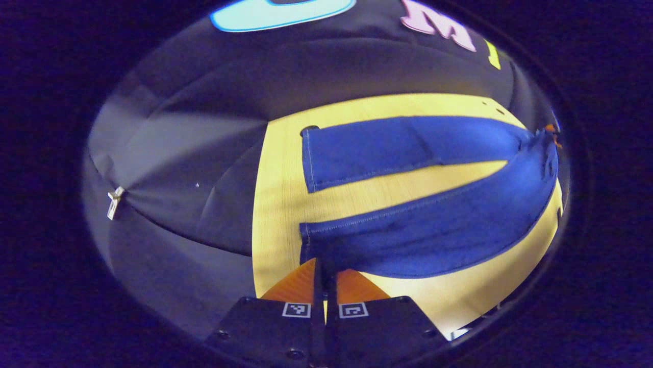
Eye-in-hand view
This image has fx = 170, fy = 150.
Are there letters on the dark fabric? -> Yes, there are colourful letters on the dark fabric.
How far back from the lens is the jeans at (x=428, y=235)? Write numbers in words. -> Nineteen centimetres
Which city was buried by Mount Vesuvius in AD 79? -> Pompeii was buried when Mount Vesuvius erupted in AD 79.
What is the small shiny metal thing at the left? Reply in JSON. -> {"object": "zipper pull"}
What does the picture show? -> A wide-angle view from a gripper shows blue trousers lying on a light wooden surface, next to dark fabric with colourful letters.
